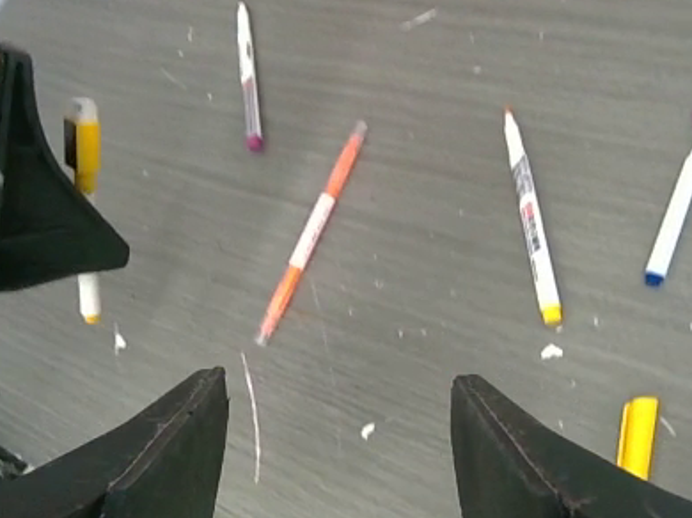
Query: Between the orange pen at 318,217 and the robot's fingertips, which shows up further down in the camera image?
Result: the robot's fingertips
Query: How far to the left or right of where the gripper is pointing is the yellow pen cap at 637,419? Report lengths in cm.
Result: right: 13.8 centimetres
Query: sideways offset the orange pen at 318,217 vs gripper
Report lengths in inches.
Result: left: 0.6 inches
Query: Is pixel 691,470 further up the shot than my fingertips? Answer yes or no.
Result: no
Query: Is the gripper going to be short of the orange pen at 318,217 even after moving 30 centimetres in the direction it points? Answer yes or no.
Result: no
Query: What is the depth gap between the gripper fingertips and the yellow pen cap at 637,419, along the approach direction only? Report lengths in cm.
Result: roughly 8.5 centimetres
